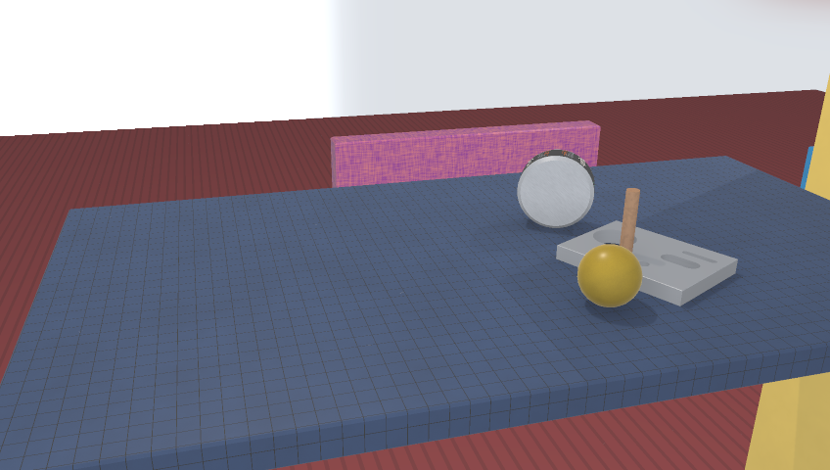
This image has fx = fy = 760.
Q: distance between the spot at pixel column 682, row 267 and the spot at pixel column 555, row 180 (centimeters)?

17.6

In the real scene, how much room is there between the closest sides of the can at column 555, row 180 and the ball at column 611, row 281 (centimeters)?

14.6

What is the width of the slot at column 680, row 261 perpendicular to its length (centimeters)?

1.8

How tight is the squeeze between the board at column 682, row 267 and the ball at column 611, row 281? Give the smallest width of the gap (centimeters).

2.0

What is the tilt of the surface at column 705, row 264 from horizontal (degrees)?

3

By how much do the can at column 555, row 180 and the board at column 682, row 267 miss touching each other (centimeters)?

2.6

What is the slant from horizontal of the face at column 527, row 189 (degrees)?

90

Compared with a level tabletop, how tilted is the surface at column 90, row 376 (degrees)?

0

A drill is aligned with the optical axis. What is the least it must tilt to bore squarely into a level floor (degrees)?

68

